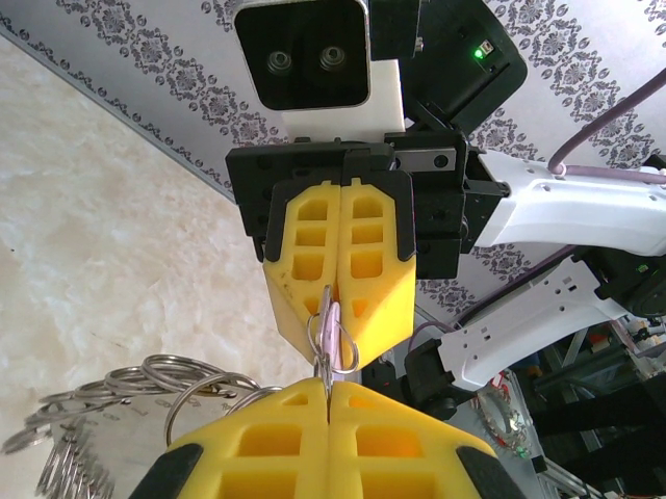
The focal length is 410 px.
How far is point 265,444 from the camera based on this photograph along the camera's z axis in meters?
0.074

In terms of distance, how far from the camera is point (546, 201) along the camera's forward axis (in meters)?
0.293

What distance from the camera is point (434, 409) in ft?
1.649

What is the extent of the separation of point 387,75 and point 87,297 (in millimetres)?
365

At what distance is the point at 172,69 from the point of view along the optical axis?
61.4cm

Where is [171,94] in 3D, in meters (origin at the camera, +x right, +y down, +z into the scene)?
(-0.243, -0.249, 0.638)

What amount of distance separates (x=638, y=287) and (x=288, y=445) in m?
0.407

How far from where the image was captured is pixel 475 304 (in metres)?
0.889

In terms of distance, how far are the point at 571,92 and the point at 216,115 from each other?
0.549 m

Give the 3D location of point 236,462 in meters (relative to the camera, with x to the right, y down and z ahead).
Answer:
(-0.013, 0.031, 0.060)

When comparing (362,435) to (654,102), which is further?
(654,102)

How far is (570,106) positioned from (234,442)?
729mm

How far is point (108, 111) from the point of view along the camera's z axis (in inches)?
23.04

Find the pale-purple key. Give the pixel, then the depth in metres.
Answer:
[331, 325], 0.116 metres

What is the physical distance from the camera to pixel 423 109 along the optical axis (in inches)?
8.83

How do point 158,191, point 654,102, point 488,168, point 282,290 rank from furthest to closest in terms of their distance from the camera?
1. point 654,102
2. point 158,191
3. point 488,168
4. point 282,290

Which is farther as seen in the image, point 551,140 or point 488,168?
point 551,140

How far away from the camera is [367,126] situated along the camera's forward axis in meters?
0.176
